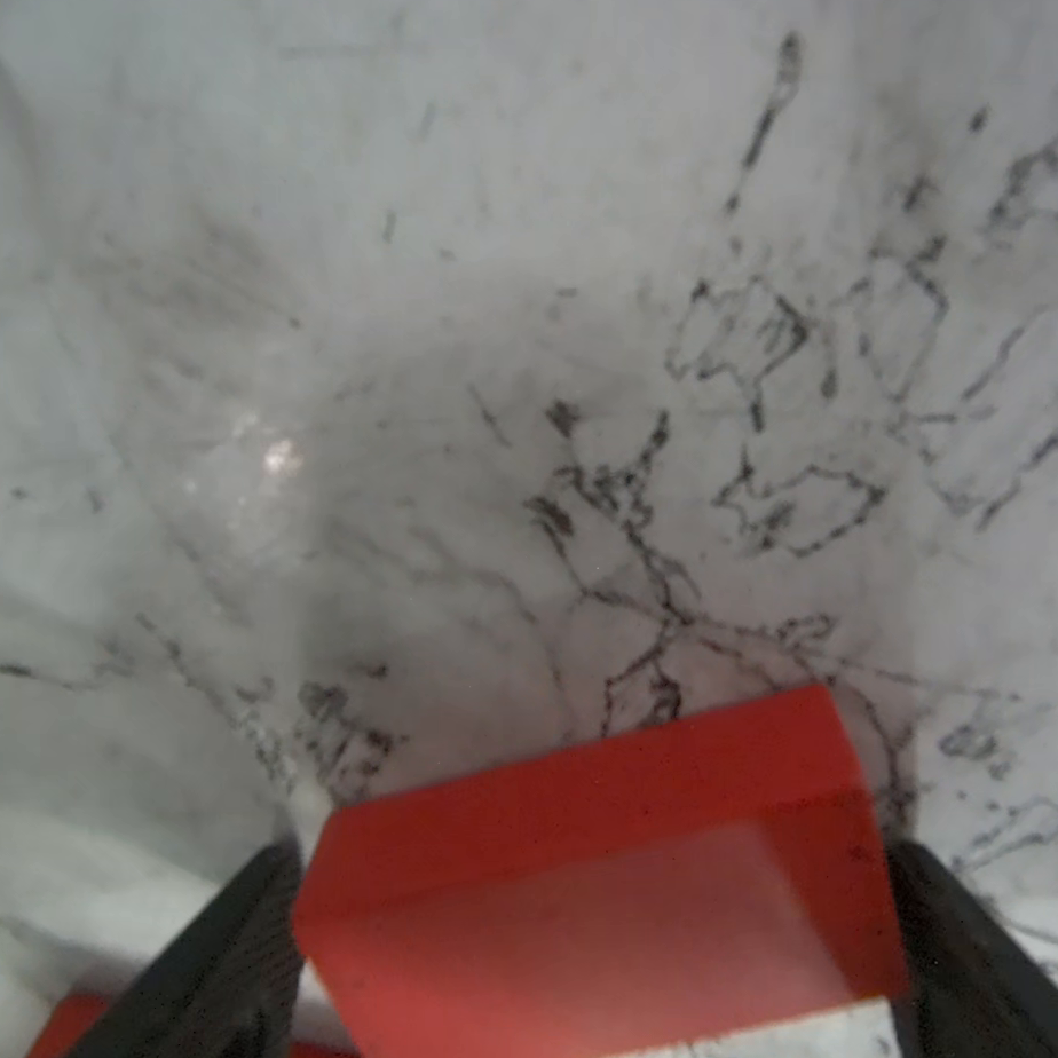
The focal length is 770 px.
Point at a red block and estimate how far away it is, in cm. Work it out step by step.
Position in the image: (717, 886)
Endpoints: (317, 968), (878, 835)
Span in pixels = √((878 − 317)² + (968 − 835)²) = 577 px
Actual span ≈ 5.7 cm
Distance = focal length × actual span / span in pixels = 770 × 5.7 / 577 = 7.6 cm
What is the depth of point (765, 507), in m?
0.074
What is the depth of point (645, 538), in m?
0.075
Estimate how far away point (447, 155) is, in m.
0.063
